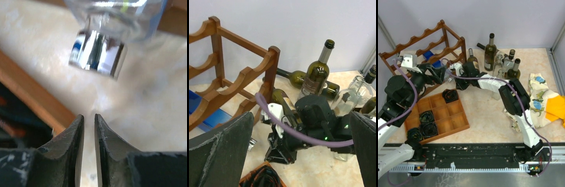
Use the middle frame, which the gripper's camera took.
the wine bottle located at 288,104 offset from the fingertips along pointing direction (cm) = 26.3
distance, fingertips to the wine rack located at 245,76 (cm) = 24.8
